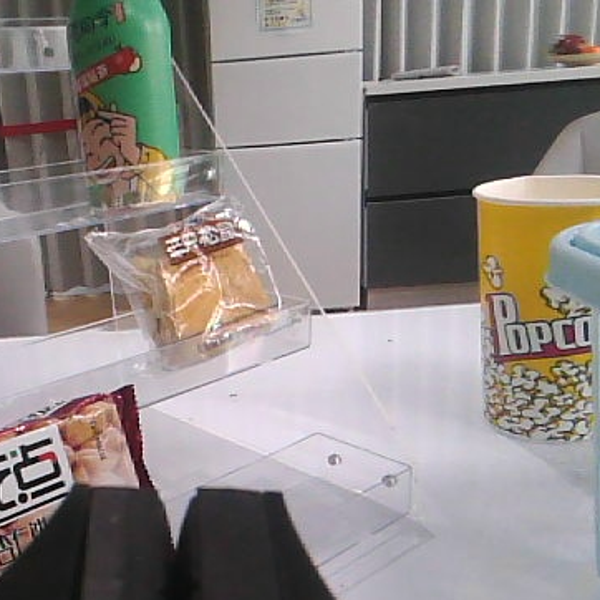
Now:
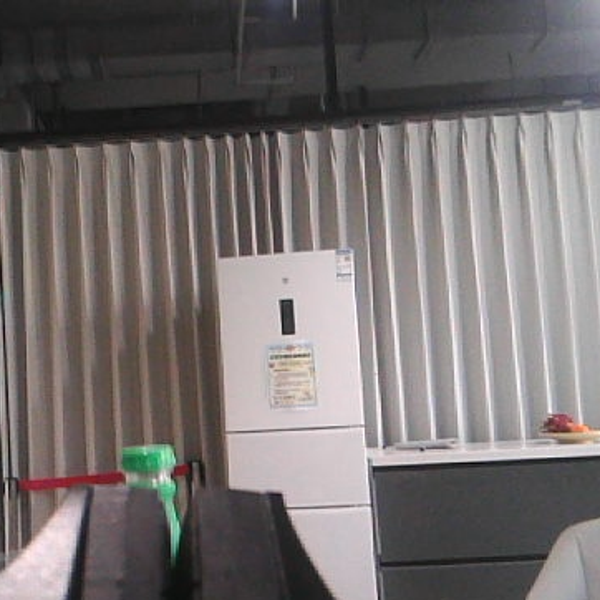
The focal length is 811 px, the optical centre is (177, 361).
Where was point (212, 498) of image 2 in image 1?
on the gripper
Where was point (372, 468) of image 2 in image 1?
[366, 97]
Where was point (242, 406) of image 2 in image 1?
[230, 30]
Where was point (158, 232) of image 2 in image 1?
out of view
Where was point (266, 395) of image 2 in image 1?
[256, 16]
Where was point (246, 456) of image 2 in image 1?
[232, 89]
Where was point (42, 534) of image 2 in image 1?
moved
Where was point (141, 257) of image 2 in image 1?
out of view
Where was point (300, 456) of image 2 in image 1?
[290, 87]
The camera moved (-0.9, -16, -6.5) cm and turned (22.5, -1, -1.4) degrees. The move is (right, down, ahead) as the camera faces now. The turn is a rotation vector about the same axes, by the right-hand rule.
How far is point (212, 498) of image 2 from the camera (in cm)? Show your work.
Match in image 1: it moves with the camera, so can't triangulate
Depth ≈ 10.7 cm
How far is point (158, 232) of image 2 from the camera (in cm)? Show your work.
Match in image 1: out of view, so can't triangulate
Depth ≈ 429.8 cm
